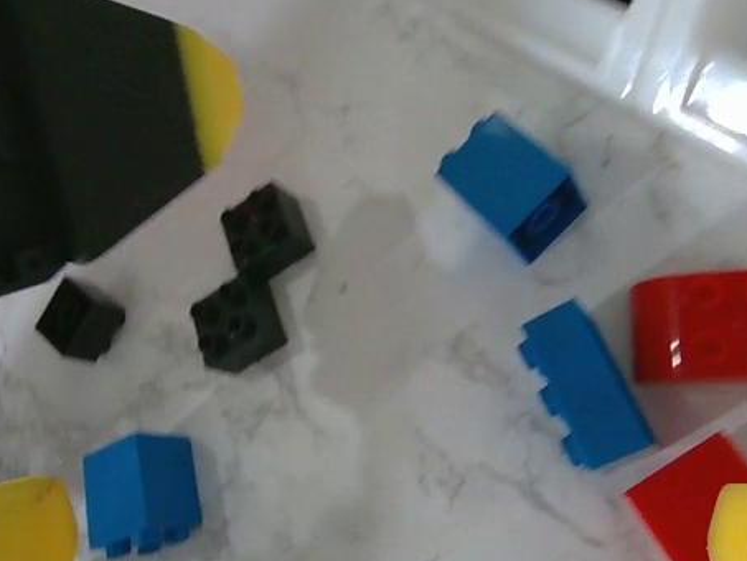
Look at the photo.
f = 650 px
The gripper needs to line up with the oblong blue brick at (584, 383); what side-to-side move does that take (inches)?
2.2 in to the right
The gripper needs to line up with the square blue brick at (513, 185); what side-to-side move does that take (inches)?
1.6 in to the right
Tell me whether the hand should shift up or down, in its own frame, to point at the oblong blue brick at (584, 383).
down
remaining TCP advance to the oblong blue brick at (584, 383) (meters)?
0.089 m
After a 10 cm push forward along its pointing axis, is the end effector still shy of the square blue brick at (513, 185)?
yes
